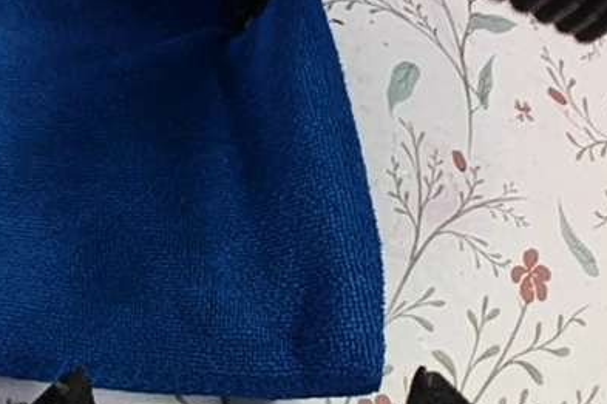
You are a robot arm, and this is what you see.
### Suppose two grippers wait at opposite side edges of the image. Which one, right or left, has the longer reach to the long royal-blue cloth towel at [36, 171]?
Right.

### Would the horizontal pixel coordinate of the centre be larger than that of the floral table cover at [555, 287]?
No.

